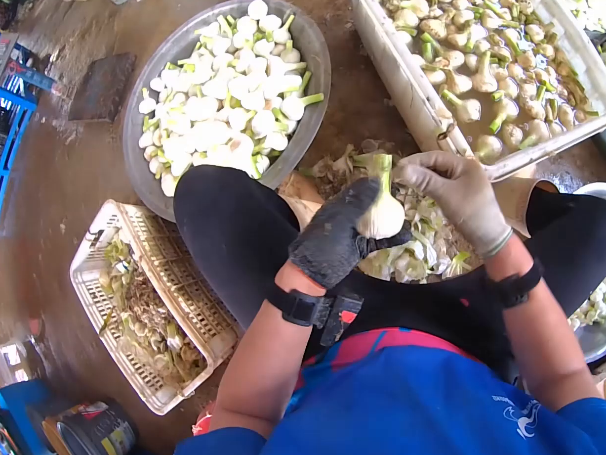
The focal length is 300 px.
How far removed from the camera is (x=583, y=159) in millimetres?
679

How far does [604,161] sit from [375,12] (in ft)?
3.195

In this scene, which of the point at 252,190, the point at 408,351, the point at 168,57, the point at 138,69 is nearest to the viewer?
the point at 408,351

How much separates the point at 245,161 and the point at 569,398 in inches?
27.81

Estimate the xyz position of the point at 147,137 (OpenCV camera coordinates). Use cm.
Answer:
(-49.5, -26.0, 81.3)

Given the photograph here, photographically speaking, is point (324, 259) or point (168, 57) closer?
point (324, 259)

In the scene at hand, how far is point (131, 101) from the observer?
0.825 meters

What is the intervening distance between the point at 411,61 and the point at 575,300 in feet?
1.700

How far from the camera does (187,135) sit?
749 millimetres

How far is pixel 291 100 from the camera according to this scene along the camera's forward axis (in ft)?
2.255

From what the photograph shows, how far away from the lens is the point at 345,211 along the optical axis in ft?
0.973

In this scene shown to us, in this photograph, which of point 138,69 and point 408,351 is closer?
point 408,351

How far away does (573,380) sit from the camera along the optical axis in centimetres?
19.9

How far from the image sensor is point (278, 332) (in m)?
0.315

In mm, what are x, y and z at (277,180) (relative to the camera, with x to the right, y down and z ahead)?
(-61, -107, 700)

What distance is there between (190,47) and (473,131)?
871 millimetres

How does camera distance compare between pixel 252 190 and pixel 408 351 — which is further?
pixel 252 190

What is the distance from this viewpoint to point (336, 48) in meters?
0.882

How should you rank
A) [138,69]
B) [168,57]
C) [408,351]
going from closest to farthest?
1. [408,351]
2. [168,57]
3. [138,69]

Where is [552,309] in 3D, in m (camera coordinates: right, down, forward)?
(0.267, 0.096, 0.239)

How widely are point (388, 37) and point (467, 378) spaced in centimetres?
57.1

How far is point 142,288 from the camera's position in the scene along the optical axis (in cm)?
75.7

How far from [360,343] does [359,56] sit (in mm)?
873
